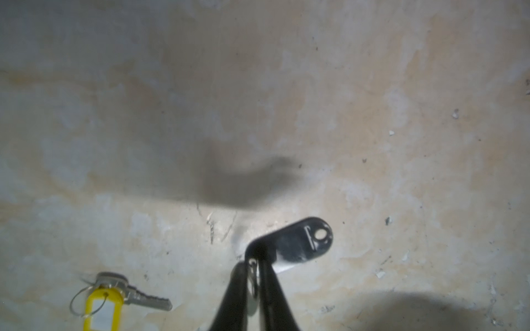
How much more must the gripper move forward for its fingers to be level with the yellow tag at column 105, row 319?
Answer:
roughly 0.9 cm
How far must the end effector travel sideways and vertically to aim directly at the yellow tag at column 105, row 319?
Answer:
10.9 cm left / 6.2 cm down
Find the gripper displacement, left-right and up-down in the camera view, that aligns it with the silver key at column 107, row 279.
Answer:
10.1 cm left / 3.2 cm down
Tell me the distance from the viewpoint to the silver key at column 107, row 279.
Answer:
roughly 12.4 cm
